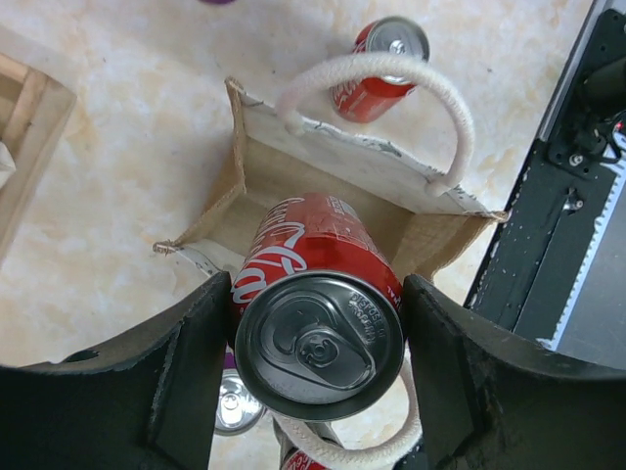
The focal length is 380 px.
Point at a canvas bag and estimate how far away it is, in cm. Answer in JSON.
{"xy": [421, 227], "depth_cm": 36.7}
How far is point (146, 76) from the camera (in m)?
0.379
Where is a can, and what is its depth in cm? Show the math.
Location: (316, 291)
Edge pixels: (235, 311), (399, 302)
Size in the image = √((399 − 235)² + (311 − 302)²) = 164 px
Physical size ≈ 5.2 cm
Depth = focal length × physical size / size in the image = 380 × 5.2 / 164 = 12.0 cm
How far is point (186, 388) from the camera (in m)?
0.092
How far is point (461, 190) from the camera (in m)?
0.269
